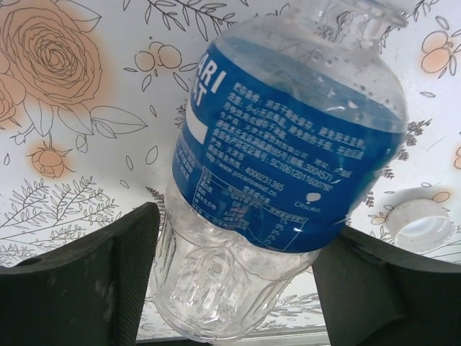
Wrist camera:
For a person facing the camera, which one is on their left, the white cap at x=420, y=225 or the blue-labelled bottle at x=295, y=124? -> The white cap
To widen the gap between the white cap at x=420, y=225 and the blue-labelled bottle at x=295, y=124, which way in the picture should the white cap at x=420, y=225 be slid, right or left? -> Right
